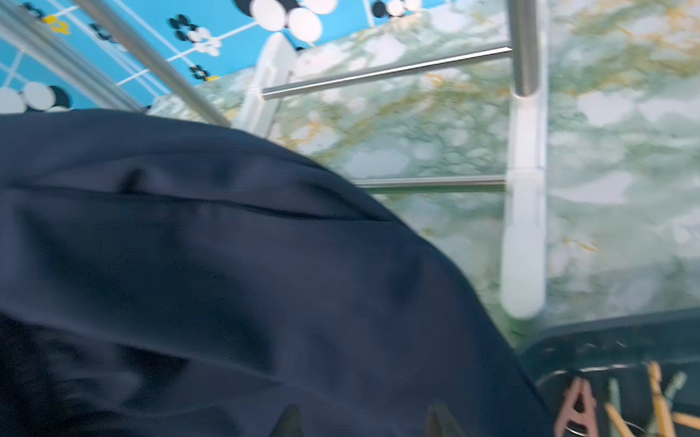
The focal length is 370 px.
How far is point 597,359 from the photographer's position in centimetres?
26.1

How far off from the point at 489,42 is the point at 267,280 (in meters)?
0.429

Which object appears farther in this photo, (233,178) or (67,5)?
(67,5)

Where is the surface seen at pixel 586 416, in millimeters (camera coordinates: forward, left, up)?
(254, -162, -127)

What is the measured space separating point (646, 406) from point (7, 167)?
354 millimetres

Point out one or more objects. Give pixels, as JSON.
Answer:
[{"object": "shorts", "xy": [145, 265]}]

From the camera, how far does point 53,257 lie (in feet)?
0.401

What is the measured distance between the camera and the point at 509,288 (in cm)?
28.1

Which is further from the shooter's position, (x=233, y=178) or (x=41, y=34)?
(x=41, y=34)

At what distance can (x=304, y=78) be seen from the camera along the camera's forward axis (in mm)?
590

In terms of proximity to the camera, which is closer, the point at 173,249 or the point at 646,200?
the point at 173,249

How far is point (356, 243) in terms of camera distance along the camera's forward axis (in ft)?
0.517

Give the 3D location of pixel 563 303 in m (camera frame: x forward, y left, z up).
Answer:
(0.301, -0.175, -0.065)

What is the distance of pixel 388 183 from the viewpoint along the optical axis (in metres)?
0.379

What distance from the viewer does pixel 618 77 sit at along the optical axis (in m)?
0.363

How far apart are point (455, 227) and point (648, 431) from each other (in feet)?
0.653

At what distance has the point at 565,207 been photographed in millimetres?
333

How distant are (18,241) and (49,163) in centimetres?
2.5
